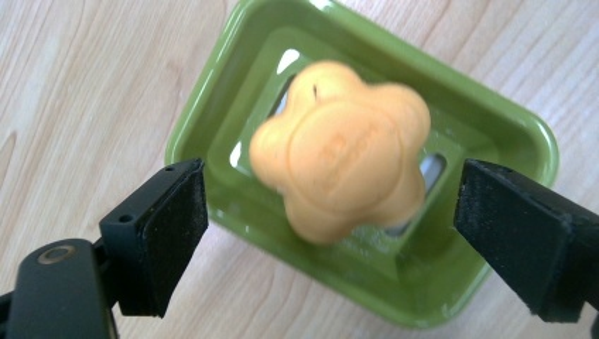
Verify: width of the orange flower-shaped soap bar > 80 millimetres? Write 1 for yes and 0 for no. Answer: 0
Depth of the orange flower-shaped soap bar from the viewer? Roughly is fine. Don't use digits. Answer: ninety-nine millimetres
